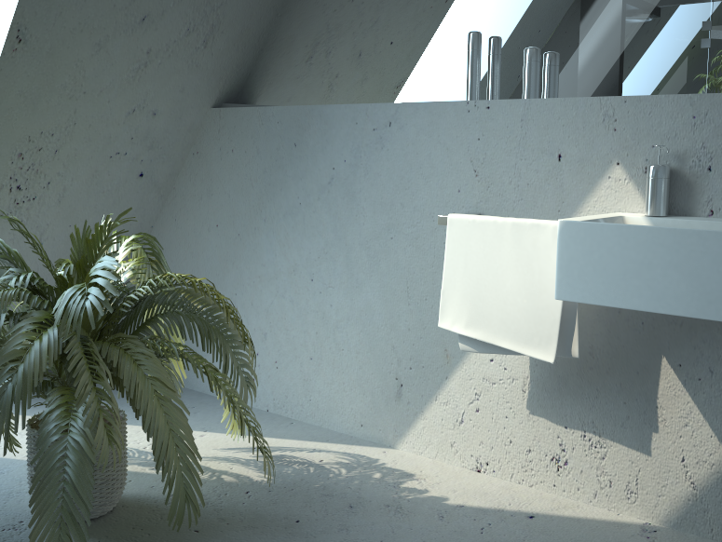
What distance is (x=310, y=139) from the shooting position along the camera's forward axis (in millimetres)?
3096

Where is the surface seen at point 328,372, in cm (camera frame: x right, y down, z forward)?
(-12, 39, 316)

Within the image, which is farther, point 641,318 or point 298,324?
point 298,324

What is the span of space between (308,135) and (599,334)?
1318 millimetres

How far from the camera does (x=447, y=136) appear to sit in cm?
271

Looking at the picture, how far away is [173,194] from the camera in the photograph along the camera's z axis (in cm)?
364

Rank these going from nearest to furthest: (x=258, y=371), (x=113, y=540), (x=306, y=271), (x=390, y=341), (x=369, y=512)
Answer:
(x=113, y=540), (x=369, y=512), (x=390, y=341), (x=306, y=271), (x=258, y=371)

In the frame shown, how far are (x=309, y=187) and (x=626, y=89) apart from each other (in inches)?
48.3

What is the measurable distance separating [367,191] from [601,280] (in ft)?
3.75

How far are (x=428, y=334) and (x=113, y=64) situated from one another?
147 cm

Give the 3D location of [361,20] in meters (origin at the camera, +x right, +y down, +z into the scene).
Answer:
(0.00, -0.93, 3.04)

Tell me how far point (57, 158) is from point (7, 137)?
0.24 meters

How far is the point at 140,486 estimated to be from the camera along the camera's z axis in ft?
8.65

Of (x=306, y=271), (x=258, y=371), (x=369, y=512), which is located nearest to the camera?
(x=369, y=512)

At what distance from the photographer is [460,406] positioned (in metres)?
2.79

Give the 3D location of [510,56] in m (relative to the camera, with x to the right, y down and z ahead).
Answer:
(0.49, -0.70, 2.66)

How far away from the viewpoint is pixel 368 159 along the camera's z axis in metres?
2.93

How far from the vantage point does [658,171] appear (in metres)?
2.21

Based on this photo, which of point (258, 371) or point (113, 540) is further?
point (258, 371)

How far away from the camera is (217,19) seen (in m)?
3.11

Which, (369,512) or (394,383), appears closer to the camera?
(369,512)

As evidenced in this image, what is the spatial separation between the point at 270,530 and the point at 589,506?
0.96 meters

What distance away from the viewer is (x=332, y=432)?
3.15 meters
